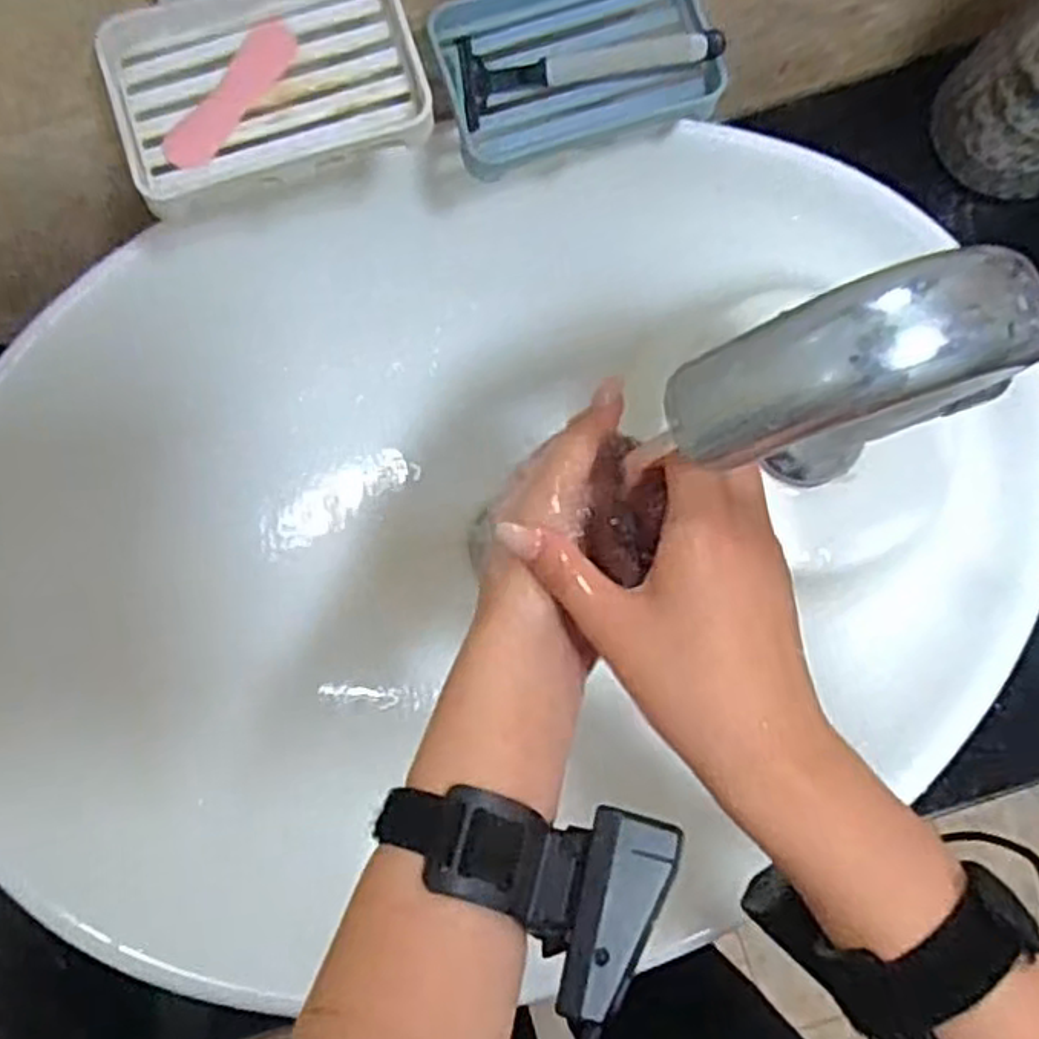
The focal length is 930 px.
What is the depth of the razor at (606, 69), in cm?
43.6
